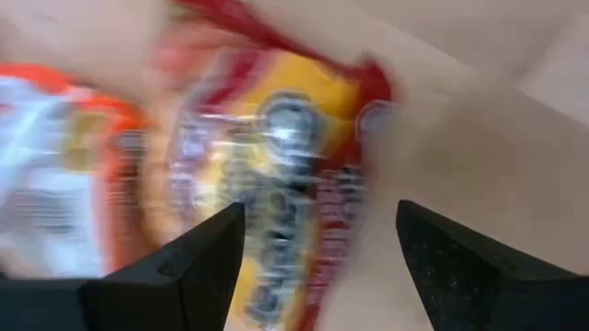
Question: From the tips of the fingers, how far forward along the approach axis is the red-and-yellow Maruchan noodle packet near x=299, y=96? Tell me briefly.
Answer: It's 0.5 cm.

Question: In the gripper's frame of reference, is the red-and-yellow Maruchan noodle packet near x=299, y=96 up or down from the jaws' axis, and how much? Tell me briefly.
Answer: Roughly 4.2 cm up.

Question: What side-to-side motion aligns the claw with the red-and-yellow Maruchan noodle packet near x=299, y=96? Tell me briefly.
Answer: 0.9 cm left, more or less.

